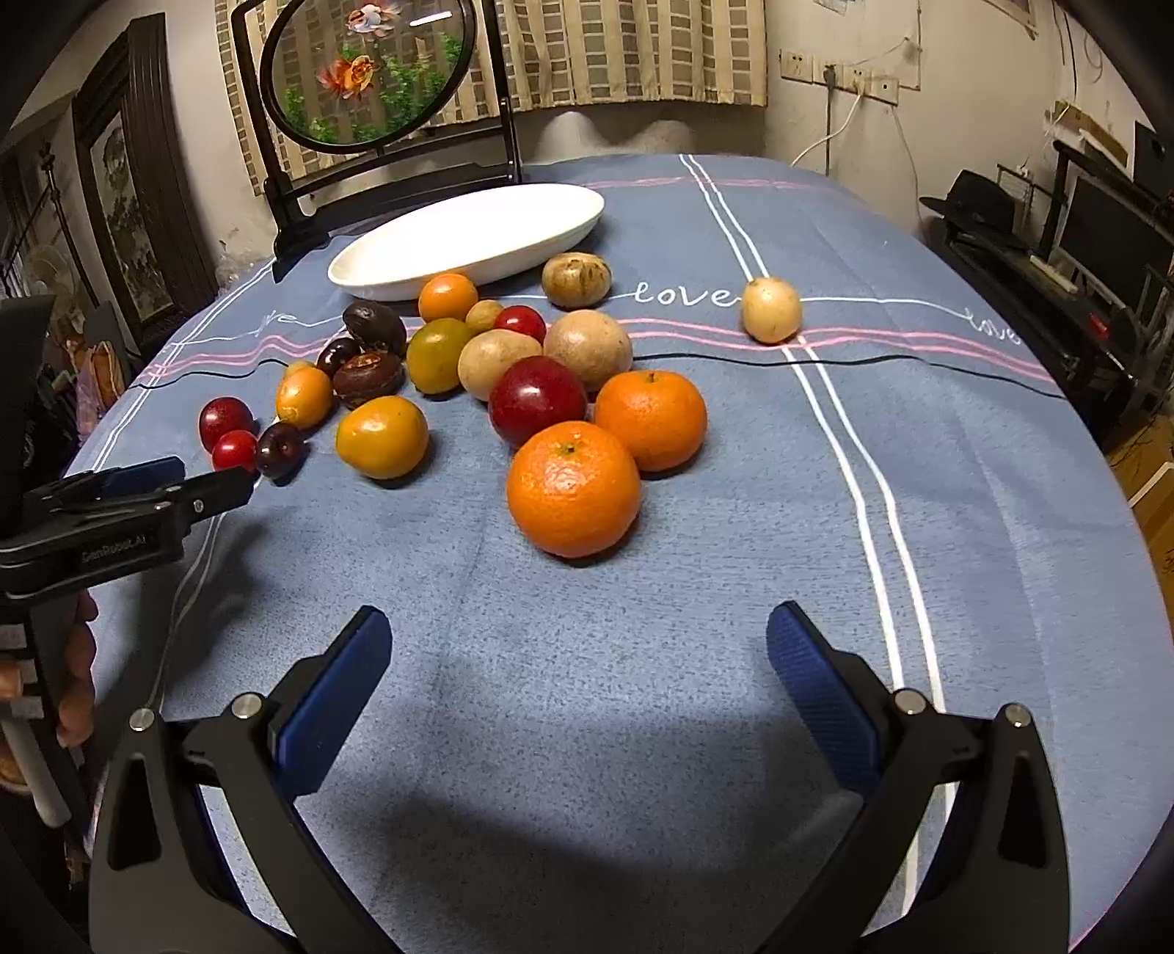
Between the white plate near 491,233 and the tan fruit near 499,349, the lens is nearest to the tan fruit.
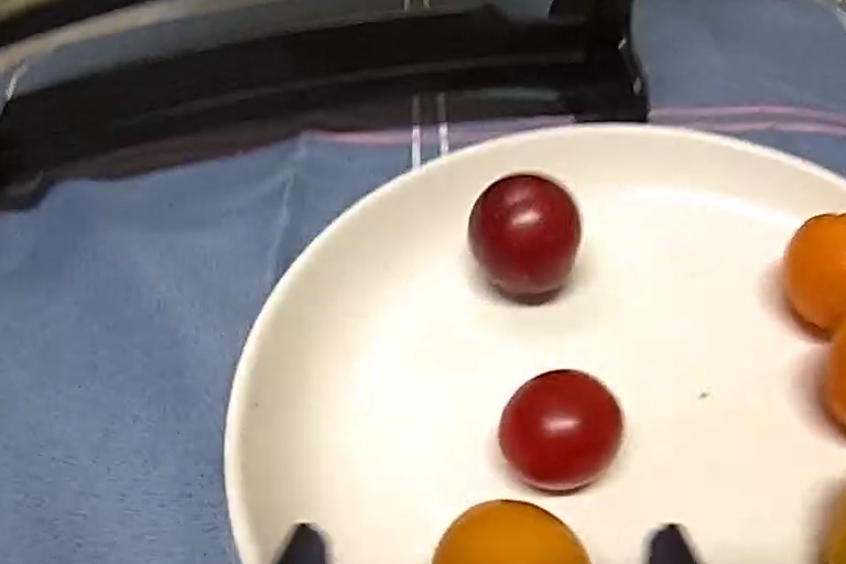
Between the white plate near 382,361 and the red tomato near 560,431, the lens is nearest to the red tomato.
